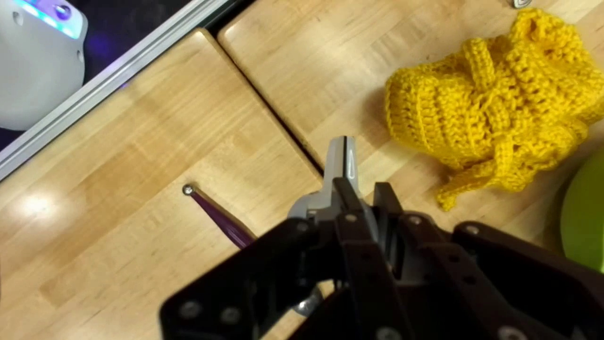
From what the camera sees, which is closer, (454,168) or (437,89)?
(437,89)

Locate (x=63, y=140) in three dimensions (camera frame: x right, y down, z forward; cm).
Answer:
(-22.2, -2.8, 32.2)

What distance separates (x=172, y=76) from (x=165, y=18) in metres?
0.059

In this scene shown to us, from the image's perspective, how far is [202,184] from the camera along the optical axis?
0.325 m

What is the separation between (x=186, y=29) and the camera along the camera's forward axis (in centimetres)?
32.5

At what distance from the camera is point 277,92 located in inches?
12.81

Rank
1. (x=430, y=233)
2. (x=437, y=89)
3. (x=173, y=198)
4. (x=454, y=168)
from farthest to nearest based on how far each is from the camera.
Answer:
(x=173, y=198), (x=454, y=168), (x=437, y=89), (x=430, y=233)

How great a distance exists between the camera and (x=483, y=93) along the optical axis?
250 millimetres

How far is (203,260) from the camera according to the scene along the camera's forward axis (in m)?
0.326

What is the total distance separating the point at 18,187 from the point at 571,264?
0.407m

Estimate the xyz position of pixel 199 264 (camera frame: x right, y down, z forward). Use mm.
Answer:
(-97, 88, 326)

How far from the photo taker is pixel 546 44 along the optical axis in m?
0.268

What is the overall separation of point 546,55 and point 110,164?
1.259 feet

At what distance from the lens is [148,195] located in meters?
0.324

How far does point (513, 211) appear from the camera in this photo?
0.328 m

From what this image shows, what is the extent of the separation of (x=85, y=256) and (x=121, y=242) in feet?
0.117

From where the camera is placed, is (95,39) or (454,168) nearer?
(454,168)

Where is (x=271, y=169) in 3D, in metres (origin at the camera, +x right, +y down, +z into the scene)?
(-0.030, -0.001, 0.326)

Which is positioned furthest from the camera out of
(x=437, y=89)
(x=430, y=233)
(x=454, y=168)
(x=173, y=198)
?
(x=173, y=198)

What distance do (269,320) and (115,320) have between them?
0.294 metres

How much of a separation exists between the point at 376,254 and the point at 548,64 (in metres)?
0.236

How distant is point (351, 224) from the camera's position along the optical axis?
0.124 m
